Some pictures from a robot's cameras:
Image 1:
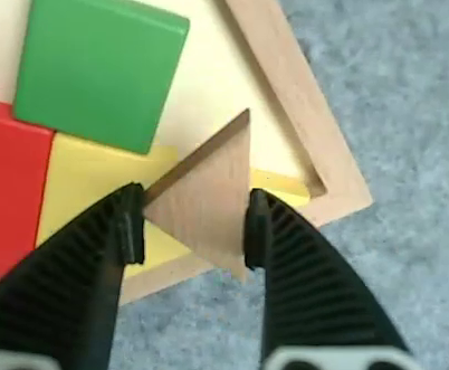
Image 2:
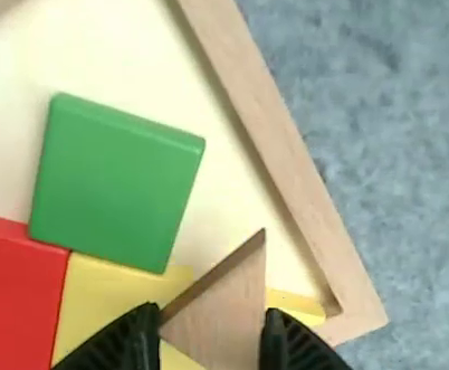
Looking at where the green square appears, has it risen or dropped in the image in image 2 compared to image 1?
Dropped
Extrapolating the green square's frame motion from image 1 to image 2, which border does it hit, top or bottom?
Bottom
